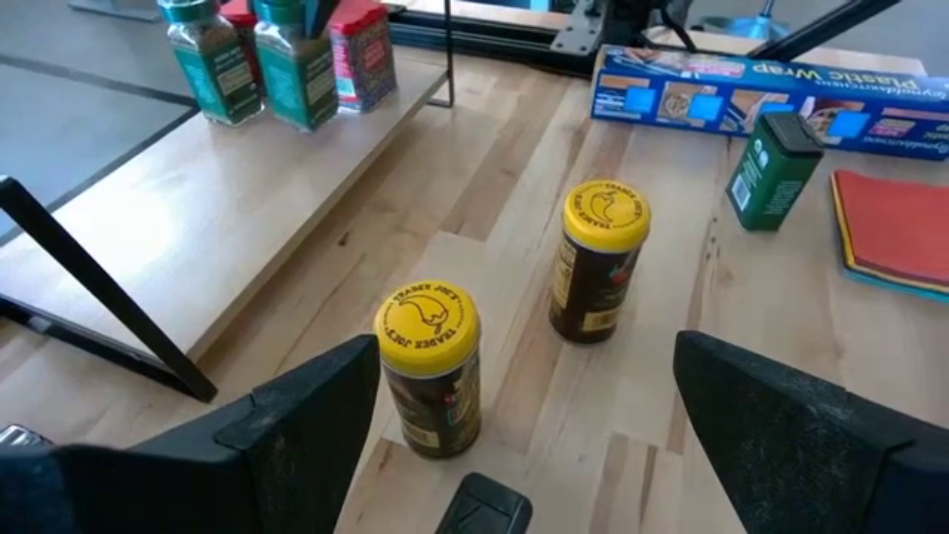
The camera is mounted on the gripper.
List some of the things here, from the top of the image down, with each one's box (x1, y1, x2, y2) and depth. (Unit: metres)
green-lidded glass jar: [159, 0, 262, 126]; 0.397 m
red spice container: [329, 0, 396, 111]; 0.438 m
green spice tin: [727, 113, 823, 231]; 0.359 m
red cloth: [835, 171, 949, 285]; 0.397 m
yellow-lidded spice jar: [549, 179, 651, 344]; 0.263 m
yellow-lidded spice jar: [374, 280, 480, 457]; 0.212 m

